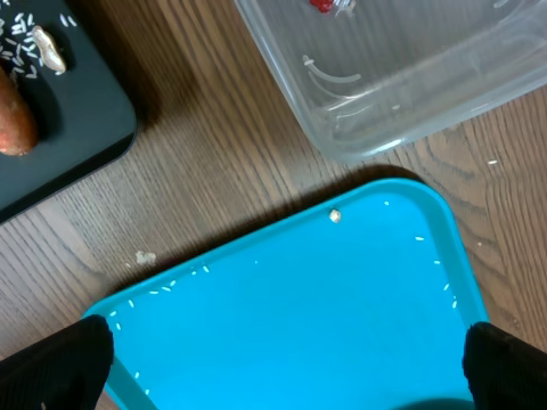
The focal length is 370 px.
The surface at [393, 300] is at a depth of 29.1 centimeters.
As the crow flies, the surface at [393, 300] to the surface at [105, 137] is 24.4 centimeters.
The image puts the surface at [148, 105] at a depth of 24.8 centimeters.
The depth of the surface at [140, 18] is 23.1 centimeters.
Looking through the camera, the surface at [105, 137] is about 25.3 centimeters away.
The distance of the surface at [173, 117] from the surface at [68, 155] is about 7.7 centimeters.
The distance between the lens and the surface at [473, 187] is 26.4 centimeters.
